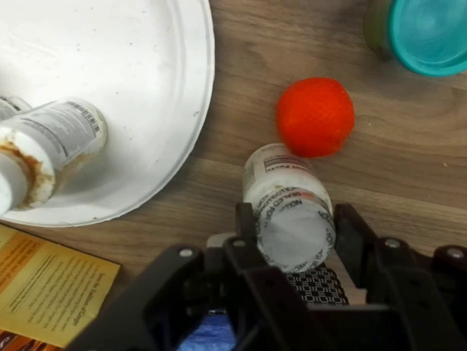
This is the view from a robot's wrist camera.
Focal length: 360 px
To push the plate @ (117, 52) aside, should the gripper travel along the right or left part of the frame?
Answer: Left.
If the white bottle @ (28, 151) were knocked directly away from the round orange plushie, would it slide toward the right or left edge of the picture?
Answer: Left.
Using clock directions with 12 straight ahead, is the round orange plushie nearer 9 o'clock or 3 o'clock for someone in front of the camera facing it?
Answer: 9 o'clock.
